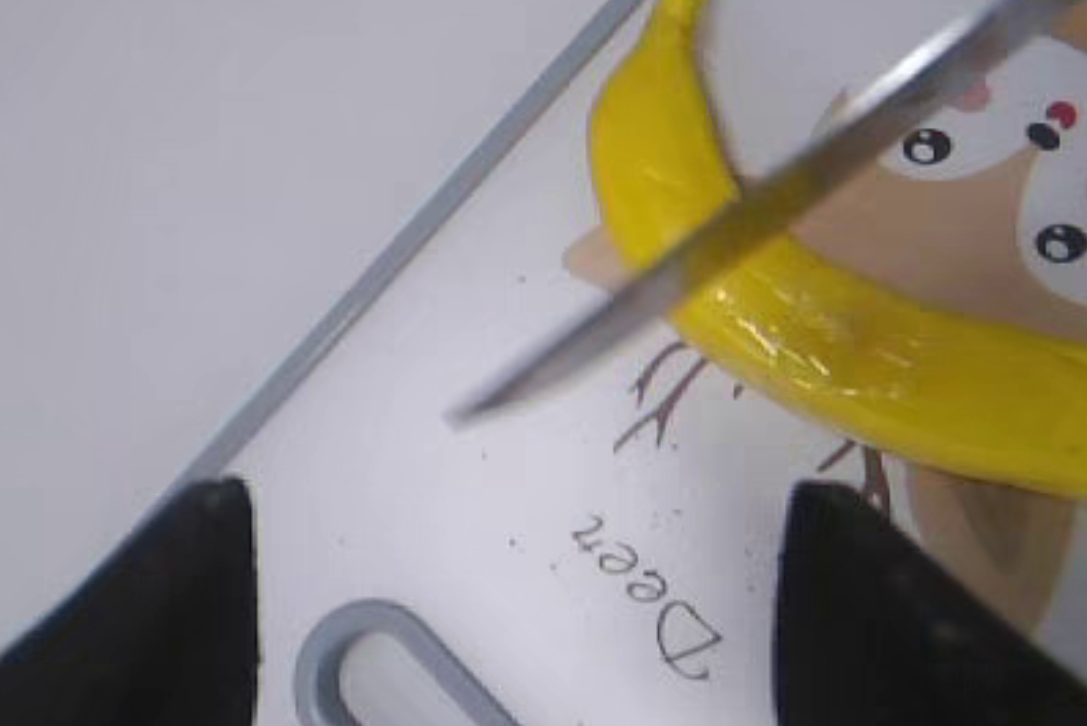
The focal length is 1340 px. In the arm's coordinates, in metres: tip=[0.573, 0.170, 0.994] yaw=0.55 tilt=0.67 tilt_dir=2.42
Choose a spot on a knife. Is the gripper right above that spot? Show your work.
Knife: pixel (978, 42)
Where the gripper would land: (704, 603)
Error right in the picture ≈ 0.074 m
Error up in the picture ≈ 0.138 m
Picture right, in the arm's axes = (cos(yaw), sin(yaw)) = (cos(0.55), sin(0.55)) = (0.853, 0.523)
Picture up, in the arm's axes = (-sin(yaw), cos(yaw)) = (-0.523, 0.853)
Move = error right · picture right + error up · picture up = 0.074 · (0.853, 0.523) + 0.138 · (-0.523, 0.853) = (-0.009, 0.156) m
Goal = tip + move = (0.573, 0.170) + (-0.009, 0.156) = (0.564, 0.326) m
Distance to move = √((-0.009)² + 0.156²) = 0.156 m
Lined up (within 0.02 m)? 0.156 ≥ 0.02, so no
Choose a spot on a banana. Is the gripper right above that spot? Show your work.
Banana: pixel (978, 398)
Where the gripper would land: (704, 603)
Error right in the picture ≈ 0.063 m
Error up in the picture ≈ 0.043 m
Picture right, in the arm's axes = (cos(yaw), sin(yaw)) = (cos(0.55), sin(0.55)) = (0.853, 0.523)
Picture up, in the arm's axes = (-sin(yaw), cos(yaw)) = (-0.523, 0.853)
Move = error right · picture right + error up · picture up = 0.063 · (0.853, 0.523) + 0.043 · (-0.523, 0.853) = (0.031, 0.070) m
Goal = tip + move = (0.573, 0.170) + (0.031, 0.070) = (0.604, 0.240) m
Distance to move = √(0.031² + 0.070²) = 0.077 m
Lined up (within 0.02 m)? 0.077 ≥ 0.02, so no
